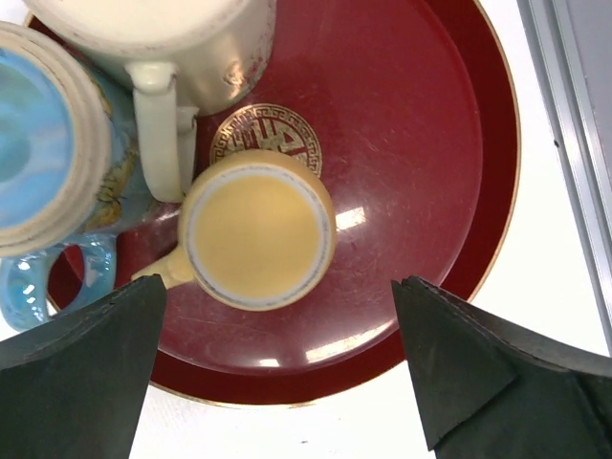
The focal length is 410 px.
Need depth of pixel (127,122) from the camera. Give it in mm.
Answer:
Approximately 163 millimeters.
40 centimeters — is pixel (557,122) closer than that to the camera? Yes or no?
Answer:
yes
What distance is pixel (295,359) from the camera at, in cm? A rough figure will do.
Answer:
27 centimeters from the camera.
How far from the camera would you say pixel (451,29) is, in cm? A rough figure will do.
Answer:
I'd estimate 26 centimeters.
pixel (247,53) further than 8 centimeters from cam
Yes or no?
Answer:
yes
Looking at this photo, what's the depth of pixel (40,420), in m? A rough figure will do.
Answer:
0.07 meters, roughly.
